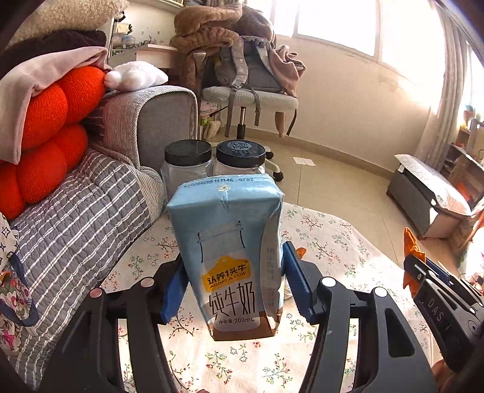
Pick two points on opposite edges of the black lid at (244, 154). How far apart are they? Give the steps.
Actual size ≈ 8.9 cm
Edge pixels: (216, 154), (265, 154)
Size in the image = 265 - 216 = 49 px
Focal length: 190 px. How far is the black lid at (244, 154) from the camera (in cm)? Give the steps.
Depth = focal length × actual size / size in the image = 190 × 8.9 / 49 = 34.5 cm
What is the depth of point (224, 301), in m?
0.097
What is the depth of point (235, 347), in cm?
20.3
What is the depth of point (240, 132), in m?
1.105
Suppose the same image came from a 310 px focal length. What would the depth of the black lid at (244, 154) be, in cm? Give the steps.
Depth = focal length × actual size / size in the image = 310 × 8.9 / 49 = 56.3 cm
